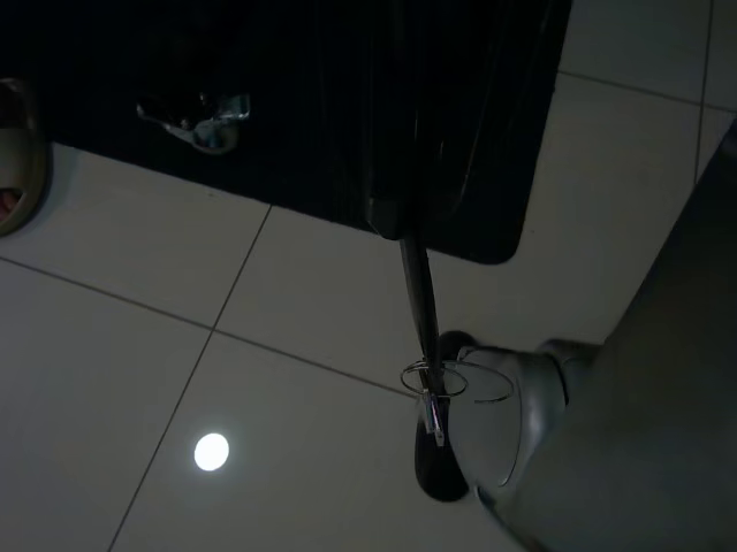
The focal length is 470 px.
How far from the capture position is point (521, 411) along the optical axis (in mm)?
240

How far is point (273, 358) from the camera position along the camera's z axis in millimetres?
608

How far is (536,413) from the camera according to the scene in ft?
0.755

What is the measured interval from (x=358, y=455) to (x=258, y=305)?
233 millimetres

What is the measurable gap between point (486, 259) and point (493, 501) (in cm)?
41.1

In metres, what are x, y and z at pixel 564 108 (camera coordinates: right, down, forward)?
(0.287, -0.238, 0.681)

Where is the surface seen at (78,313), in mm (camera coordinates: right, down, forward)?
(-394, 58, 631)

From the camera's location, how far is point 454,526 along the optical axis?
1.801ft

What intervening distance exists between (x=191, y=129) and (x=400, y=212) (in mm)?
597

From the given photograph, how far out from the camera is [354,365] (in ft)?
1.973

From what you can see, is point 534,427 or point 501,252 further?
point 501,252

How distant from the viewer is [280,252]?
2.109ft

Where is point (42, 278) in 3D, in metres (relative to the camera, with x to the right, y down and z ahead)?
(-0.453, 0.011, 0.644)

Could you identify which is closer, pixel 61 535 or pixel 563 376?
pixel 563 376

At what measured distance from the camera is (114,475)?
575mm

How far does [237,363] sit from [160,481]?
0.166 metres

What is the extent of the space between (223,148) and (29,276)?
0.321 meters

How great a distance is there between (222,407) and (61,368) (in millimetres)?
223

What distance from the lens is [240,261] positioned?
25.26 inches

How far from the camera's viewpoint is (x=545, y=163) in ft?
2.157
